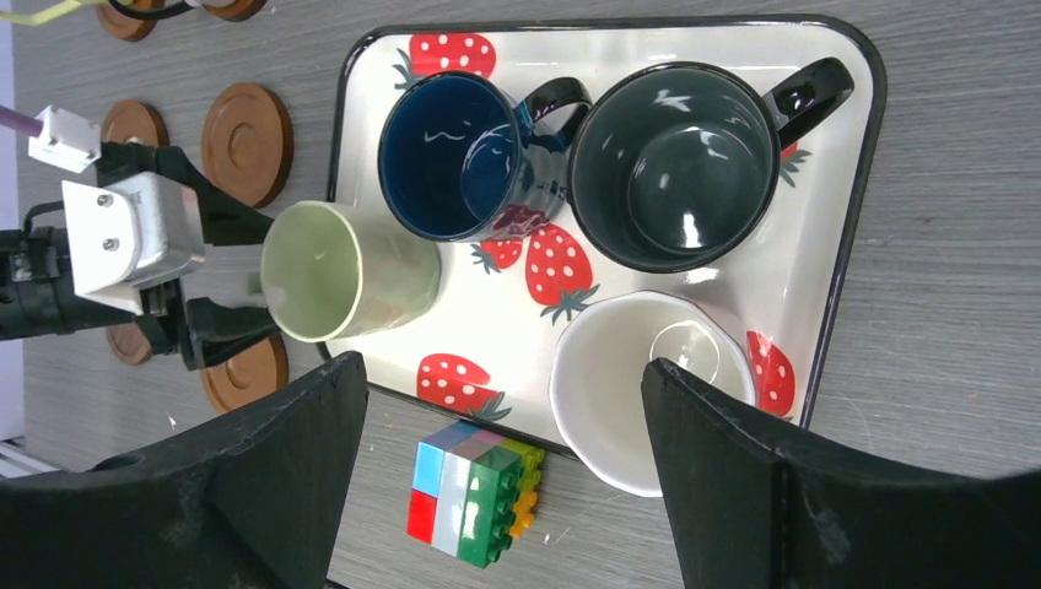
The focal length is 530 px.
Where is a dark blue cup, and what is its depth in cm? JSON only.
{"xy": [472, 150], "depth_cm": 34.8}
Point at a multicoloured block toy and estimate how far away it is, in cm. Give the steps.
Location: (475, 475)
Edge pixels: (450, 554), (492, 433)
Size in pixels = sqrt((492 - 450)^2 + (554 - 433)^2) = 128 px
True size: about 7.7 cm
Distance from the camera = focal length * true size / size in pixels = 530 * 7.7 / 128 = 31.9 cm
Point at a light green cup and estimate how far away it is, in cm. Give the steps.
Location: (323, 248)
Edge pixels: (260, 271), (440, 271)
Size in pixels = 440 - 260 = 180 px
True size: about 11.6 cm
Distance from the camera = focal length * true size / size in pixels = 530 * 11.6 / 180 = 34.2 cm
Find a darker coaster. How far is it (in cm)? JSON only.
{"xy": [247, 129], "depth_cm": 46.6}
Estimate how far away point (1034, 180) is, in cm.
24.4
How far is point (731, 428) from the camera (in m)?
0.091
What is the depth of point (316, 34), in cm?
43.3
